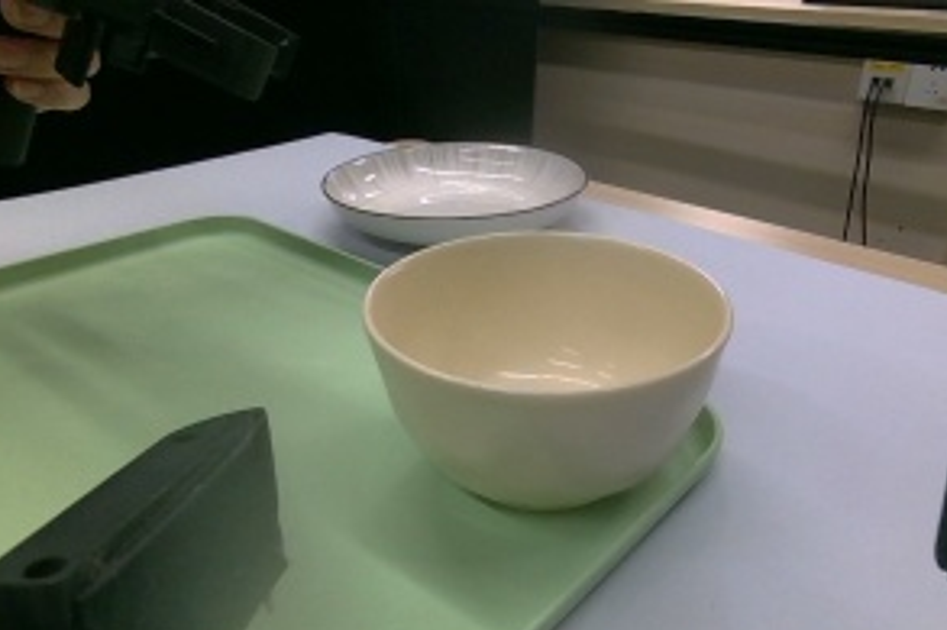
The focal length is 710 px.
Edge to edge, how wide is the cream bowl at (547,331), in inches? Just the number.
4.0

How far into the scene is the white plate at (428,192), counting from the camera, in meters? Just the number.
0.531

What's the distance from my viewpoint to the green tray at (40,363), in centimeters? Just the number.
31.6

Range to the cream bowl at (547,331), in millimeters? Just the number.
293

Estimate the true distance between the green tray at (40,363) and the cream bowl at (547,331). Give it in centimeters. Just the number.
23.1

